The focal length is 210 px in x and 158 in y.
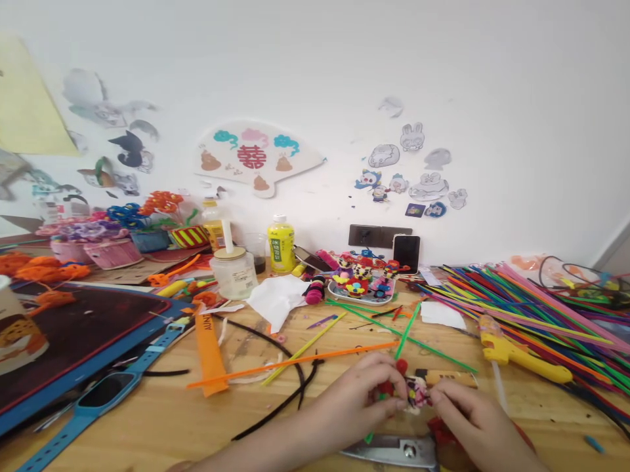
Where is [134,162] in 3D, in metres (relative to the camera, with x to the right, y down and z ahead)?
(-0.442, -0.246, 0.624)

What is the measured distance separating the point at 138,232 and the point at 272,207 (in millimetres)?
371

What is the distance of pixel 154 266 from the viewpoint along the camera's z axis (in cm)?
56.7

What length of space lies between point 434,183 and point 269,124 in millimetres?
417

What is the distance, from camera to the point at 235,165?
0.56 m

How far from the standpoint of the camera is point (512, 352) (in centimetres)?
27.1

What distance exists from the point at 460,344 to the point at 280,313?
0.33 meters

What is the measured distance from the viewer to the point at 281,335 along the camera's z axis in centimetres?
37.5

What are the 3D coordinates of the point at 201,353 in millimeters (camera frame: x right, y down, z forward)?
(-159, 226, 344)

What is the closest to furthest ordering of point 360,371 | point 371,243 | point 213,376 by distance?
point 360,371, point 213,376, point 371,243

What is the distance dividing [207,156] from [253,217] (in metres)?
0.22

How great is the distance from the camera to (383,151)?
454 mm

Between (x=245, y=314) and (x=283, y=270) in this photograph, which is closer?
(x=245, y=314)

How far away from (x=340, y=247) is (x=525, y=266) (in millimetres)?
516

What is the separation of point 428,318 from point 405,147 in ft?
1.59

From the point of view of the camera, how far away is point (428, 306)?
404 millimetres

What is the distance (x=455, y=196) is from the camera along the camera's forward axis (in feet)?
1.51

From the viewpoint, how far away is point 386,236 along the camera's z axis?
1.784 ft

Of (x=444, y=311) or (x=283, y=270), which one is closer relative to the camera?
(x=444, y=311)

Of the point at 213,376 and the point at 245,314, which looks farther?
the point at 245,314

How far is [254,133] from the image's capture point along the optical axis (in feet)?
1.67

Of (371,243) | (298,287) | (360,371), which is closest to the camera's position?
(360,371)

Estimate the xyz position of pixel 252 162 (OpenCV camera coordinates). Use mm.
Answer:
(-144, -235, 543)
